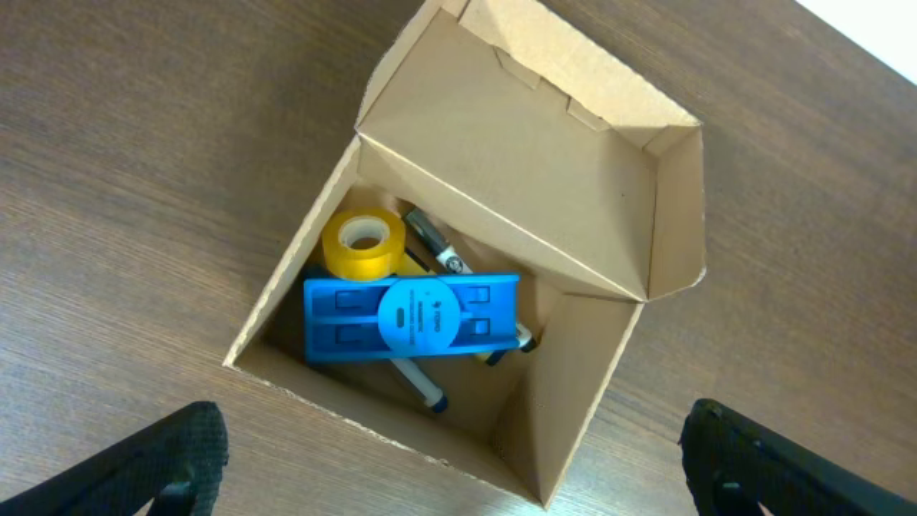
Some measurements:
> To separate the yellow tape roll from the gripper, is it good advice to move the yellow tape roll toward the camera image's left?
Yes.
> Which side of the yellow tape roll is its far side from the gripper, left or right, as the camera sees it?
Left.
